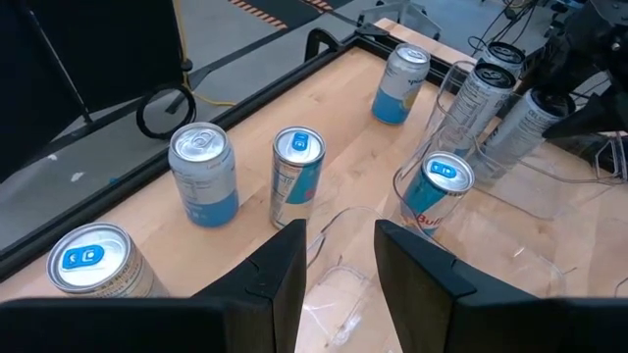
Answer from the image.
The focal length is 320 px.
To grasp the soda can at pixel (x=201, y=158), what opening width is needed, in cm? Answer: ~6.1 cm
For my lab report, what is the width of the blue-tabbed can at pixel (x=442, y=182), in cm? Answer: ~4.9 cm
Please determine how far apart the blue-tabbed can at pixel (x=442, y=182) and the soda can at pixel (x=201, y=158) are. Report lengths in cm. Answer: ~23.1 cm
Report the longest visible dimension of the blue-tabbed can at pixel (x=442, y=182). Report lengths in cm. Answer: ~8.9 cm
